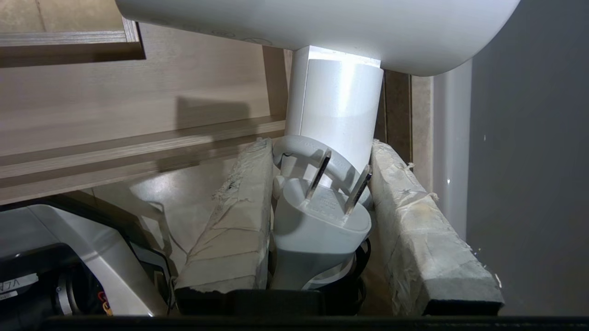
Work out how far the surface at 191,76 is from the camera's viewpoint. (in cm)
57.5
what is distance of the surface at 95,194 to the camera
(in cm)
72.1
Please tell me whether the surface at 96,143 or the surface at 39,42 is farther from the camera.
surface at 96,143
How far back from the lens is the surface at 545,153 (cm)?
37.7
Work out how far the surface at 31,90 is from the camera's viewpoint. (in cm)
47.9
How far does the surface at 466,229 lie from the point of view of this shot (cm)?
49.8
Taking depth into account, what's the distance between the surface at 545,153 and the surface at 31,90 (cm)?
77.1
